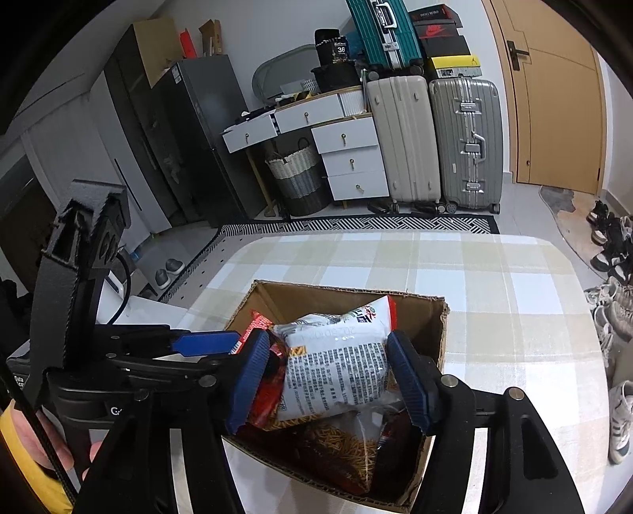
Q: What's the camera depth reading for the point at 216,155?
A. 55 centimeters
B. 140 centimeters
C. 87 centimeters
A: B.
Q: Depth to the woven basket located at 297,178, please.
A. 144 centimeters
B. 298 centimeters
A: A.
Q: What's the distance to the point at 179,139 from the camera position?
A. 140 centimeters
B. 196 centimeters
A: A.
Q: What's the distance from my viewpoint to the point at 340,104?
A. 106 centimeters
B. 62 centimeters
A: A.
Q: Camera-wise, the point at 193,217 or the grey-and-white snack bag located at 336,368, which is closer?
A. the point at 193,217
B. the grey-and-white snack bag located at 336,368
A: B.
